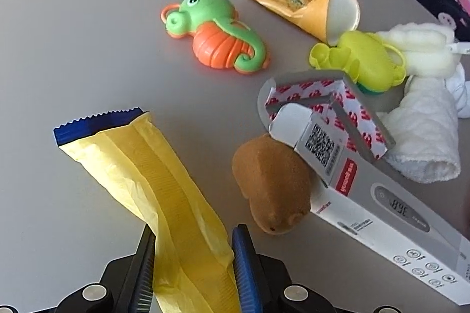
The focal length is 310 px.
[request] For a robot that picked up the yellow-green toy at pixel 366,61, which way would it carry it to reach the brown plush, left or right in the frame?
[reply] left
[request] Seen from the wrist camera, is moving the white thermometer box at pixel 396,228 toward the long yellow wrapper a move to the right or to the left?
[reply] left
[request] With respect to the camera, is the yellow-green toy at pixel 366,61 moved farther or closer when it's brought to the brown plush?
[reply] closer
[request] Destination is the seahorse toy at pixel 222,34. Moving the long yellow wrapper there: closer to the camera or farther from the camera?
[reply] farther
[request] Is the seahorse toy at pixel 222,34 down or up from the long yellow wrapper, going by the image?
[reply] up
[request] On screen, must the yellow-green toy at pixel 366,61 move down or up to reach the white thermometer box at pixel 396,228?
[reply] down
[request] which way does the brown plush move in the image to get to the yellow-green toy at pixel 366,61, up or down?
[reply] up
